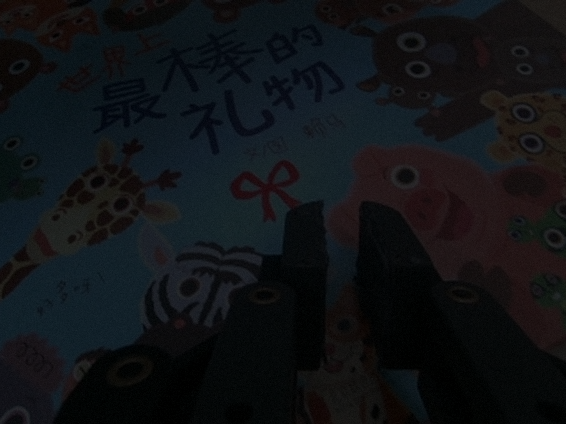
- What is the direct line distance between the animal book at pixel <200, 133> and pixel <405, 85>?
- 7.9 centimetres
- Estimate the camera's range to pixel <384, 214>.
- 8.9 centimetres
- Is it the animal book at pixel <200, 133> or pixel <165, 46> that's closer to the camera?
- the animal book at pixel <200, 133>
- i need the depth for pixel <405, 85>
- 14.3 centimetres
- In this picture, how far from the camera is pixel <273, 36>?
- 16.7 centimetres
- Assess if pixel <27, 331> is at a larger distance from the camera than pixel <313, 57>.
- no
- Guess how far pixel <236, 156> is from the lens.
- 13.8 centimetres
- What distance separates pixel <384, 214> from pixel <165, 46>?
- 13.6 centimetres
